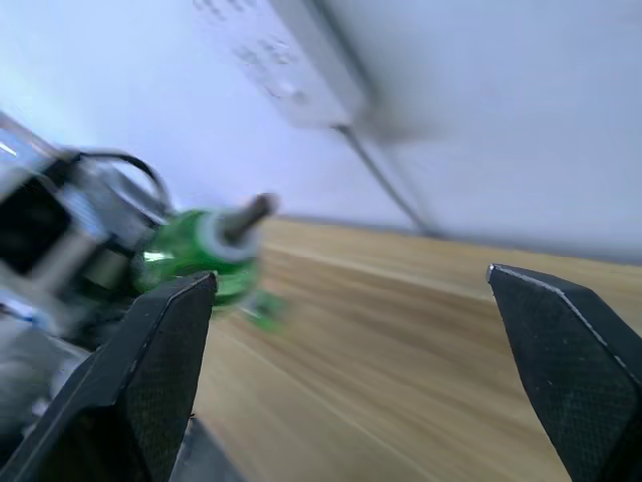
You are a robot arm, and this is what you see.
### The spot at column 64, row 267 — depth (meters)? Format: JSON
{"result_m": 0.186}

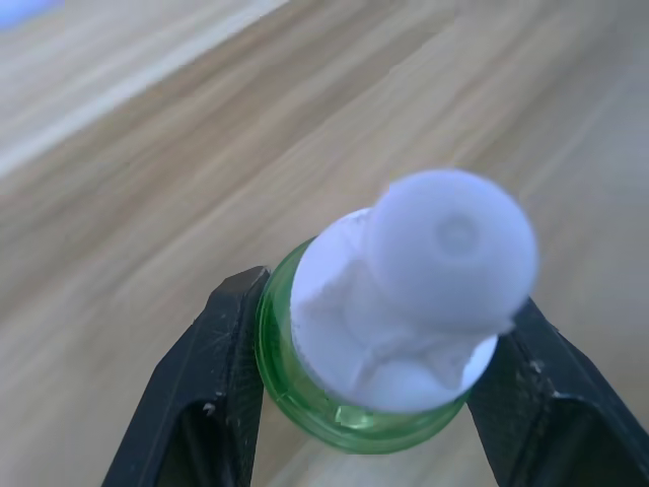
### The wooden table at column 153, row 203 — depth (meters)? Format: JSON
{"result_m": 0.169}

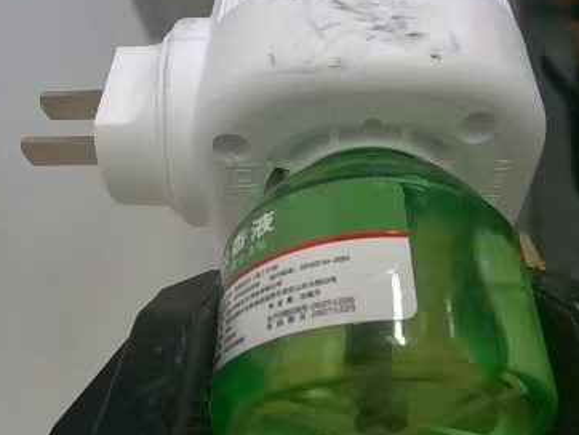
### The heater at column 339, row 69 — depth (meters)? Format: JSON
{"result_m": 0.083}

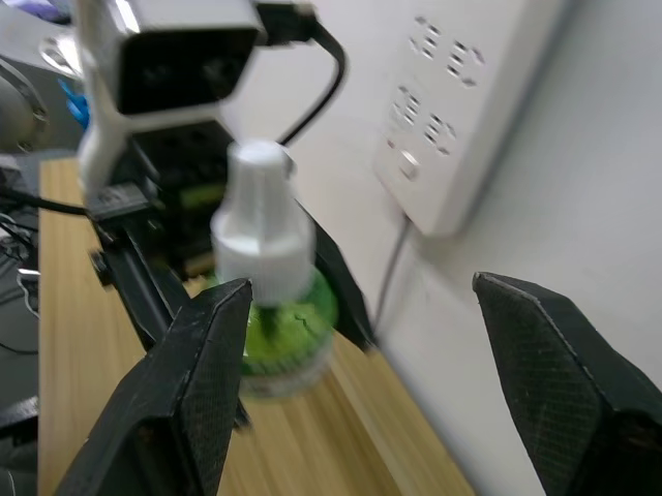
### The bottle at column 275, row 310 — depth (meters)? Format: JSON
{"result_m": 0.121}

